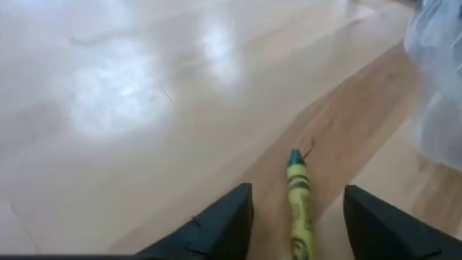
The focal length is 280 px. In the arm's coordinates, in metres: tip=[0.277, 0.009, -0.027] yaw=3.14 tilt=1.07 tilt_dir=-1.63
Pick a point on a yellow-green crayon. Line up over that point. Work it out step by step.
Yellow-green crayon: at (297, 174)
Where the gripper would land: (300, 200)
Offset right in the picture ≈ -0.001 m
Offset up in the picture ≈ 0.009 m
Picture right, in the arm's axes = (cos(yaw), sin(yaw)) = (cos(3.14), sin(3.14)) = (-1.000, 0.002)
Picture up, in the arm's axes = (-sin(yaw), cos(yaw)) = (-0.002, -1.000)
Move = offset right * picture right + offset up * picture up = -0.001 * (-1.000, 0.002) + 0.009 * (-0.002, -1.000) = (0.001, -0.009) m
New position = tip + move = (0.277, 0.009) + (0.001, -0.009) = (0.278, 0.000) m
Distance to move = sqrt(0.001^2 + (-0.009)^2) = 0.009 m
Lined up before the move (within 0.02 m)? 0.009 < 0.02, so yes
